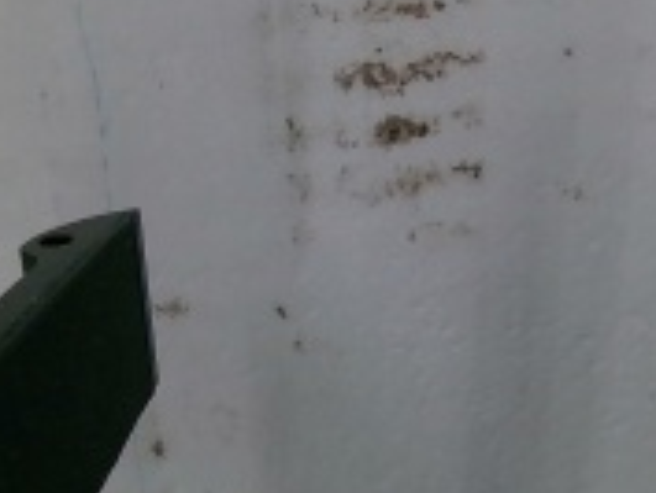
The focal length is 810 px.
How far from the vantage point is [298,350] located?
0.557 ft

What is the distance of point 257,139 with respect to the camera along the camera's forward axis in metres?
0.162

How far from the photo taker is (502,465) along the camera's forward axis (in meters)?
0.170

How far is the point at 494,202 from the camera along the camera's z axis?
159 mm

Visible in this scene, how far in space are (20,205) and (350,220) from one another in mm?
68

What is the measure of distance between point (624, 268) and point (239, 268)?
0.079 meters

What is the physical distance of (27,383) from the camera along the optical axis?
75 millimetres

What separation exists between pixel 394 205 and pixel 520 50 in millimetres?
39

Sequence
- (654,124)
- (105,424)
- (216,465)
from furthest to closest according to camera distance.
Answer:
(216,465), (654,124), (105,424)

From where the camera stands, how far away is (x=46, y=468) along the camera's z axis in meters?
0.078

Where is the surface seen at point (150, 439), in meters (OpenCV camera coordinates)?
(-0.038, 0.041, 0.177)

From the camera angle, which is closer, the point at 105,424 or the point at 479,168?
the point at 105,424

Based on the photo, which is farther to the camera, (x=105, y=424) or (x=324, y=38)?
(x=324, y=38)

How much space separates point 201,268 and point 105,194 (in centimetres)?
2.5

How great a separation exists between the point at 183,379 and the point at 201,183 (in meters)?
0.042

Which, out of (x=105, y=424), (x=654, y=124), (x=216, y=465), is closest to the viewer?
(x=105, y=424)

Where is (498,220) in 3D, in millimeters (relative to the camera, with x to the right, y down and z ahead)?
(35, -5, 160)

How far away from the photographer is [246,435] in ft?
0.573

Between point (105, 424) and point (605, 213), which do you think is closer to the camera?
point (105, 424)

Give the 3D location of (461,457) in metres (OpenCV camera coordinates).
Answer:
(0.029, 0.045, 0.171)

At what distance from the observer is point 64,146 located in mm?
167

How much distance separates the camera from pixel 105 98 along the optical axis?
16.4 centimetres

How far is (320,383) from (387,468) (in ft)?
0.078
